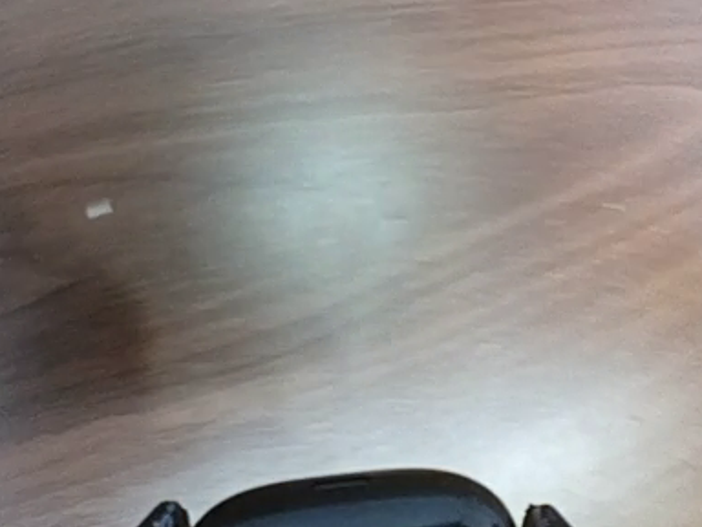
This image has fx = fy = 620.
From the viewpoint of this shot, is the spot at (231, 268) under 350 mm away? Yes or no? yes
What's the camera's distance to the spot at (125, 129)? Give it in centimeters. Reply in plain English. Looking through the camera, the spot at (125, 129) is about 17 cm away.
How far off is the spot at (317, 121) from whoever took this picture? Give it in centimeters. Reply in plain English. The spot at (317, 121) appears at a camera distance of 18 cm.
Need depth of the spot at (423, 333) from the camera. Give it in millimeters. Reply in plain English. The distance between the lens and the spot at (423, 333) is 191 mm.
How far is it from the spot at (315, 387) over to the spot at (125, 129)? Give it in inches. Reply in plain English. A straight line from the spot at (315, 387) to the spot at (125, 129) would be 4 in long.
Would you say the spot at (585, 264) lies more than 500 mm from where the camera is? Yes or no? no
